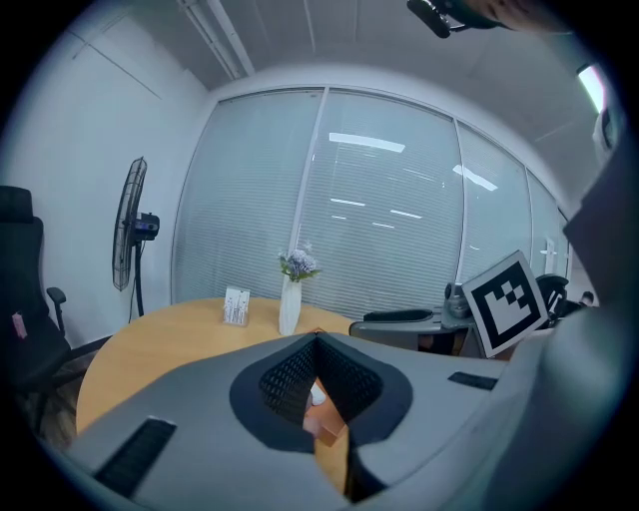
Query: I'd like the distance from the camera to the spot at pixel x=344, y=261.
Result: 89 centimetres from the camera.
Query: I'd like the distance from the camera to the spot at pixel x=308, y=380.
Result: 8 centimetres from the camera.
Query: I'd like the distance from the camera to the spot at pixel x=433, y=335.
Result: 11 centimetres from the camera.
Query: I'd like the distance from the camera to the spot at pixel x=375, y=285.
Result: 87 centimetres from the camera.
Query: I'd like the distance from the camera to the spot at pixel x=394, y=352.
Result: 7 centimetres from the camera.
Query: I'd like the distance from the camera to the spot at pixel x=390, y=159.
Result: 84 centimetres from the camera.
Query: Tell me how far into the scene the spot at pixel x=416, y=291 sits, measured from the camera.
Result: Its depth is about 84 centimetres.
